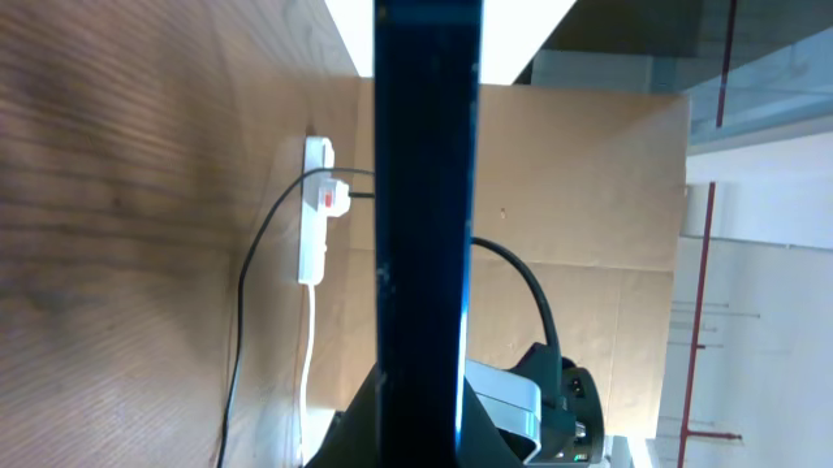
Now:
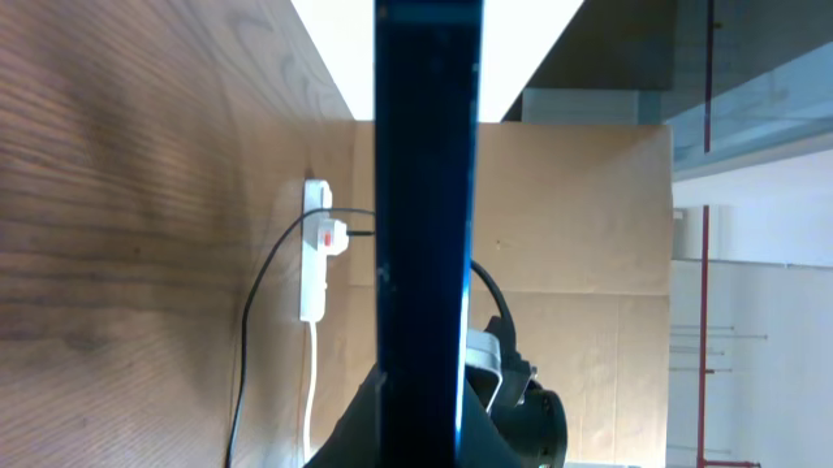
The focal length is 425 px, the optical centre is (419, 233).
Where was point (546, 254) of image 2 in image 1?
[551, 224]
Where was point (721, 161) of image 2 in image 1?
[731, 138]
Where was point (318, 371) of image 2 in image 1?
[315, 334]
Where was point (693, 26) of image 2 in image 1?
out of view
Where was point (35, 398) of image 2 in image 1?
out of view
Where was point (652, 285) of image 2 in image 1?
[657, 261]
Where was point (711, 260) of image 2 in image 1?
[713, 237]
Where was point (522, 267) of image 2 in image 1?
[526, 237]
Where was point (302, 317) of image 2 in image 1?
[301, 280]
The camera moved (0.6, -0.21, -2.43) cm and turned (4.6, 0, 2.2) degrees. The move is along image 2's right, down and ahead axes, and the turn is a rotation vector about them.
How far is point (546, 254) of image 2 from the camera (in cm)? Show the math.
In image 1: (551, 224)
Lens distortion: small
Corrected for the turn = (551, 224) rotated by (-4.6, 0, -2.2) degrees = (551, 253)
Shift in x = 551 − 546 = 5 px, too small to triangulate
Depth ≈ 100.4 cm
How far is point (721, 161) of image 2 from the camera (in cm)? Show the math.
In image 1: (731, 138)
Lens distortion: small
Corrected for the turn = (731, 138) rotated by (-4.6, 0, -2.2) degrees = (723, 162)
Shift in x = 723 − 721 = 2 px, too small to triangulate
Depth ≈ 164.0 cm
